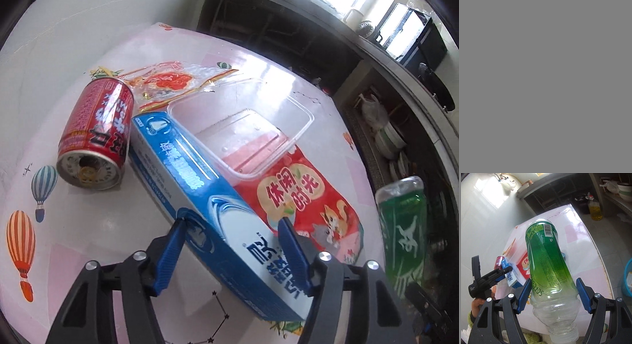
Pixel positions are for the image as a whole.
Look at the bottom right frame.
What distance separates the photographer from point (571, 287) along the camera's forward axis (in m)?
0.102

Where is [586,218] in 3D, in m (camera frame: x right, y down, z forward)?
(0.557, -0.585, 0.959)

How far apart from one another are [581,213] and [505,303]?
138.4cm

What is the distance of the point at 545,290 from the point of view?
103mm

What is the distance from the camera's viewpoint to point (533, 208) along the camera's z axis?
115.2 cm

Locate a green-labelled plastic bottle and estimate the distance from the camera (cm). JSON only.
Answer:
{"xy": [547, 257], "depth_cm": 11.9}

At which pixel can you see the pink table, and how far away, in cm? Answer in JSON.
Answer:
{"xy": [585, 265], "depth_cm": 18.4}

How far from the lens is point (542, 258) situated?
0.394ft

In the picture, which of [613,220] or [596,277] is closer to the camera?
[596,277]

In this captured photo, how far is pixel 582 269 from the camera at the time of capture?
0.184 m

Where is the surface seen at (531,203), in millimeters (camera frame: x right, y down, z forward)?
(-273, -934, 1133)

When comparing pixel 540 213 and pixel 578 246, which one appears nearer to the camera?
pixel 578 246

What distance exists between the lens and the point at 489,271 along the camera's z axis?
1.612 feet

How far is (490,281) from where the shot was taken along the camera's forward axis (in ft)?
0.614

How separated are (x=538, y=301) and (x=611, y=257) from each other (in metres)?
0.727

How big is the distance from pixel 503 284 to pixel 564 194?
4.900 feet

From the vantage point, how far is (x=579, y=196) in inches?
33.35

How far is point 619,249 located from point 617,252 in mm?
39

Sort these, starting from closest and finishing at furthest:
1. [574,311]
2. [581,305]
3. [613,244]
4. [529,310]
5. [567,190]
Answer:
[574,311], [581,305], [529,310], [613,244], [567,190]
